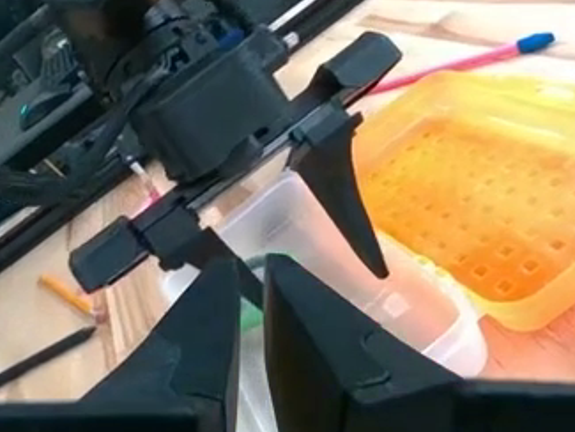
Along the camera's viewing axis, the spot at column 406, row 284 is 336 mm out.
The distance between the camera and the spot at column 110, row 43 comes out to 241 mm.
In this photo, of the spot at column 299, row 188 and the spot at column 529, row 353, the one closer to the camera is the spot at column 529, row 353.
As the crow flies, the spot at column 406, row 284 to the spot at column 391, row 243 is 25 mm.
